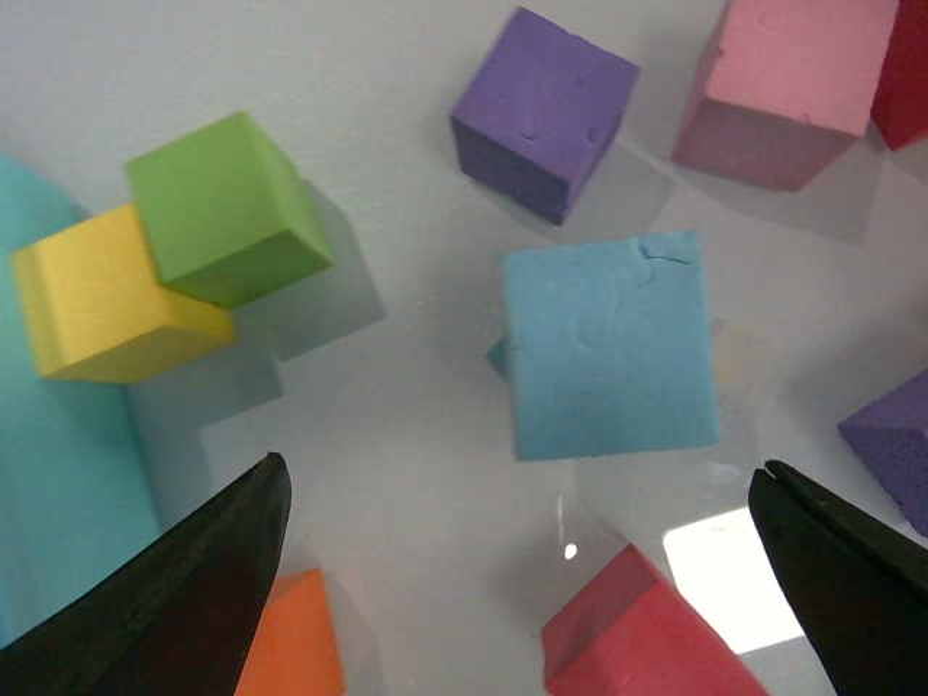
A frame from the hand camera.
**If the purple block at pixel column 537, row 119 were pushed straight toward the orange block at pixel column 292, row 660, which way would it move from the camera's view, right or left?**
Left.

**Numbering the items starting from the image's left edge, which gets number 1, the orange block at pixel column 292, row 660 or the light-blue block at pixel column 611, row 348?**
The orange block.

